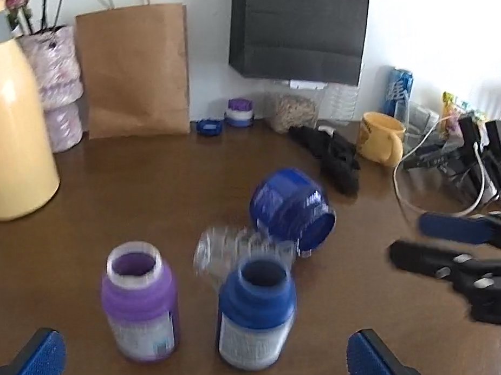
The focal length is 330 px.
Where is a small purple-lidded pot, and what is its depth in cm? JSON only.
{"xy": [140, 289], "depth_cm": 22.9}
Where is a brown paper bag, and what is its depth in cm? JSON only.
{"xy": [130, 49], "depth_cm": 53.1}
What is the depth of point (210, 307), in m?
0.332
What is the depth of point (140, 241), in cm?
40.2
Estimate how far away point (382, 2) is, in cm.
55.1
